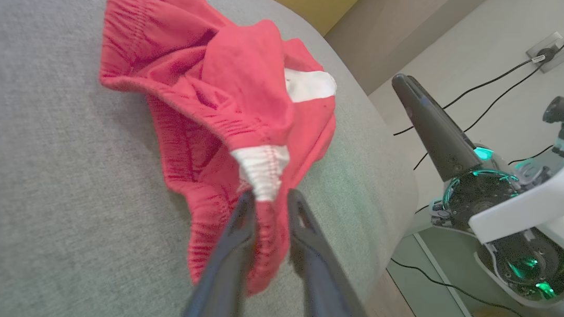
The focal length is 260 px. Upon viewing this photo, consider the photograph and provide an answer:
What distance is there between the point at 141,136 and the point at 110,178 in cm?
3.4

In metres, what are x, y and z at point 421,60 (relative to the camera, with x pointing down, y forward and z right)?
(-0.377, 1.018, 0.534)

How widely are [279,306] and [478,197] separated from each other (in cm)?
17.9

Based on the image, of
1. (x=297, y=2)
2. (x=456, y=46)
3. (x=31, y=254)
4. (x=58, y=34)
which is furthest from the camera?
(x=456, y=46)

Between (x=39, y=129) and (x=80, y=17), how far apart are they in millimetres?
98

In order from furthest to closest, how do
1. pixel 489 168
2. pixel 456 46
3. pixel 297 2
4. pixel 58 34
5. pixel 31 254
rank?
pixel 456 46 → pixel 297 2 → pixel 489 168 → pixel 58 34 → pixel 31 254

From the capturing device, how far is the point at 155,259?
4.68 inches

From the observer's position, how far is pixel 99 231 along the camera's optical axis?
0.108 metres

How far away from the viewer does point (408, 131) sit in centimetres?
101.3

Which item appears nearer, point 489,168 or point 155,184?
point 155,184

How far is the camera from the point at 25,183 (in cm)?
9.7

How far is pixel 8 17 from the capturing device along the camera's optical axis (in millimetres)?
130

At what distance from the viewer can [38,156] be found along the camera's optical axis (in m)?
0.106

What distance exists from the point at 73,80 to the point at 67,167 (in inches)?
2.20

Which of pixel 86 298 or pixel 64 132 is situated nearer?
pixel 86 298

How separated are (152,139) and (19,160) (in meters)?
0.062

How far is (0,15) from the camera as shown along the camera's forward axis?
127 millimetres

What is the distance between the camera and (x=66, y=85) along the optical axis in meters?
0.131

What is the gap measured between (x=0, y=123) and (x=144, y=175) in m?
0.064

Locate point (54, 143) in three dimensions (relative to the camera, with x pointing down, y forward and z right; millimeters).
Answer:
(-7, 113, -107)

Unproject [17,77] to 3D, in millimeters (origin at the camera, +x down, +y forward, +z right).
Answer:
(-40, 116, -129)

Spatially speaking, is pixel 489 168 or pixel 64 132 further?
pixel 489 168

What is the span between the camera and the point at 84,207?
0.108 m
